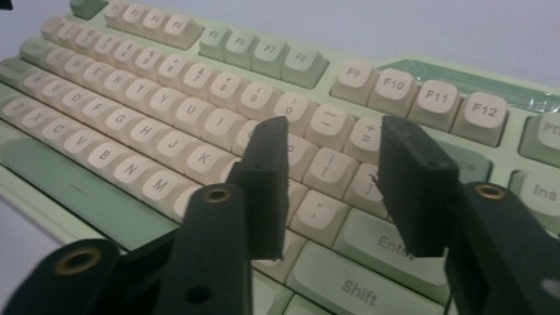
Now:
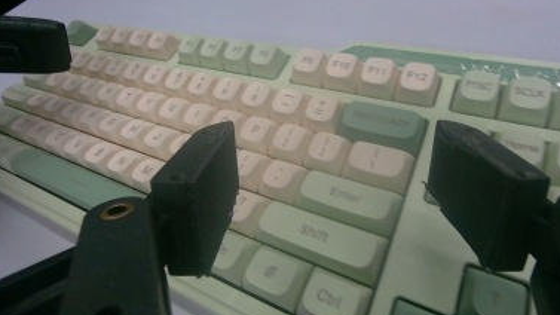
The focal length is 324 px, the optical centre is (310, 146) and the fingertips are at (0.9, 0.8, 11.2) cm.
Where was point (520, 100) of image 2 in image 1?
out of view
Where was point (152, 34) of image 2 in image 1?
[170, 17]
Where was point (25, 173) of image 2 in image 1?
[19, 168]
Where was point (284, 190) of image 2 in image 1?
[323, 233]
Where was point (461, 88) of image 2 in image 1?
[536, 131]
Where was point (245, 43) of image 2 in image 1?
[280, 43]
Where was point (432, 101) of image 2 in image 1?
[498, 140]
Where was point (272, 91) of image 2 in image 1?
[311, 105]
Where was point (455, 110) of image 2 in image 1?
[524, 155]
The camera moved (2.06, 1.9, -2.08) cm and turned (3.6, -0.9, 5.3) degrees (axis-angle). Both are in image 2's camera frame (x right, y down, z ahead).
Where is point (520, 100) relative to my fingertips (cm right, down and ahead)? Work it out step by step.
Same point in image 1: out of view, so can't triangulate
Estimated depth ≈ 12.9 cm
Right of the camera ≈ 8.5 cm
Down from the camera ≈ -1.9 cm
Offset = (right, down, depth) - fingertips = (8.5, -1.9, 12.9) - (0.9, 0.8, 11.2) = (7.6, -2.7, 1.7) cm
Between the fingers? no
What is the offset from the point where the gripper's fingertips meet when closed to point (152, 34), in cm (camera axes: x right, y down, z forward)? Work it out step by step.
Same point in image 1: (170, 17)
Lens distortion: small
Without the rotation = (170, 17) rotated by (-3.6, 0.9, -5.3) degrees = (169, 54)
Disparity in y = 54 - 34 = 20 px
Pixels from centre = 54 - 146 = -92 px
Depth = (focal length × move down - pixels from centre × move ahead) / disparity = (324 × 1.9 - (-92) × (-2.08)) / 20 = (615.6 - 191.36) / 20 = 424.24 / 20 = 21.2 cm
Right of the camera ≈ -10.5 cm
Down from the camera ≈ -7.4 cm
Offset = (right, down, depth) - fingertips = (-10.5, -7.4, 21.2) - (0.9, 0.8, 11.2) = (-11.4, -8.2, 10.0) cm
Between the fingers? no
